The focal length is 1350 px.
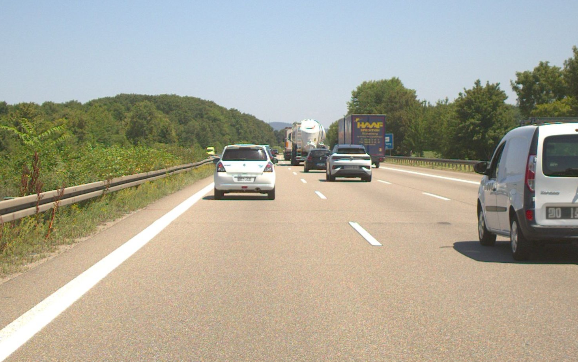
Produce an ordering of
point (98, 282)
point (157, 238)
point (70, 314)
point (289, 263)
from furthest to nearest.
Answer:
point (157, 238) → point (289, 263) → point (98, 282) → point (70, 314)

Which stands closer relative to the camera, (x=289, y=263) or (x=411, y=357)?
(x=411, y=357)

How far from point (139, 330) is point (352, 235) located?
482 inches

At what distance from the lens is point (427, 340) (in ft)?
35.1

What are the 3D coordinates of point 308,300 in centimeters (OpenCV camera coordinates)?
(19, 117, 1330)

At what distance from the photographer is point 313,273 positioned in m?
16.3

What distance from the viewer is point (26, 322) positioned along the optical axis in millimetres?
11548

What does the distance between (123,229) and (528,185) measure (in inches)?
356

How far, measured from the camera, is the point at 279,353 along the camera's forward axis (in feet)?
32.7

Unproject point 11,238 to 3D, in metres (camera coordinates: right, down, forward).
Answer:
(-3.58, 0.74, 17.42)

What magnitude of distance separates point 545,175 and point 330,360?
7.54 meters

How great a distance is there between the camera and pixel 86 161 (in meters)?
29.4

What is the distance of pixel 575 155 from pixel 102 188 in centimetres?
1307

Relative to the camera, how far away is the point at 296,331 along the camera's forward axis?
11.2 metres

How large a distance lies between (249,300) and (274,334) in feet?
7.98

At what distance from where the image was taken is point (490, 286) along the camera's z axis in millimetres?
14875

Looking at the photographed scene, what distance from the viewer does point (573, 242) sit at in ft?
52.5

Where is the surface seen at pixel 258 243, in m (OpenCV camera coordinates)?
(-0.48, 0.97, 21.04)

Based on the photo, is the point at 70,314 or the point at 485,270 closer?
the point at 70,314

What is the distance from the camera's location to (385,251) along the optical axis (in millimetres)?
19727

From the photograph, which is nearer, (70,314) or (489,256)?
(70,314)

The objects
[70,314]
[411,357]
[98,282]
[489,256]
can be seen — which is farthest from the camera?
[489,256]

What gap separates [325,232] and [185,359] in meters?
14.2
